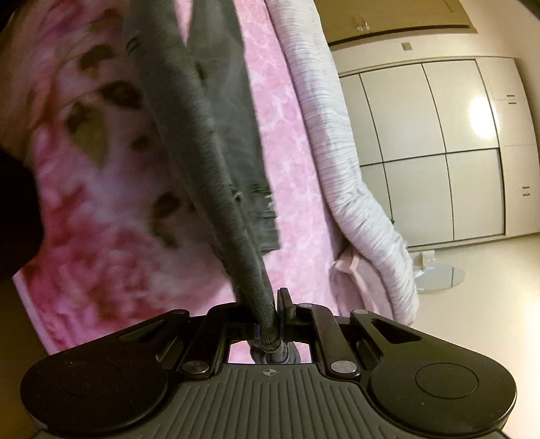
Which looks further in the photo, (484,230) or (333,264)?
(484,230)

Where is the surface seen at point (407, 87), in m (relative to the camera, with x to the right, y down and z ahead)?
(1.142, -1.202, 1.568)

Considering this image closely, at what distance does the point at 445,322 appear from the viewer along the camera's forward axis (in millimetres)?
1093

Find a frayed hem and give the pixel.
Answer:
(260, 202)

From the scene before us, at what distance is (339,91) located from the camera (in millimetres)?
1024

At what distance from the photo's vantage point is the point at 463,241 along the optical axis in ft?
5.687

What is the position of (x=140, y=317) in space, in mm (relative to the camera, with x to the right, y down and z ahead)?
(-134, 87, 233)

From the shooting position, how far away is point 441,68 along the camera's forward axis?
4.484ft

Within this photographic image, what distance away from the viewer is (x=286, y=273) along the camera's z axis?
1.888 ft

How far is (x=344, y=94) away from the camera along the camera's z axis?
1.815 meters

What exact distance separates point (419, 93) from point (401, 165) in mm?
655

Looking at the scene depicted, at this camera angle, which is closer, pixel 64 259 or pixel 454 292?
pixel 64 259

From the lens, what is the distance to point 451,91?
4.619ft

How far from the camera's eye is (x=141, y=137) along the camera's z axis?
0.826 feet

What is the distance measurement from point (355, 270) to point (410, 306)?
0.313m

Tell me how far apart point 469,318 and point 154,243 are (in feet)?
5.038

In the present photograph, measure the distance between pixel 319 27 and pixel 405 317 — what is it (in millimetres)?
1378

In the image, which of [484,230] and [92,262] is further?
[484,230]
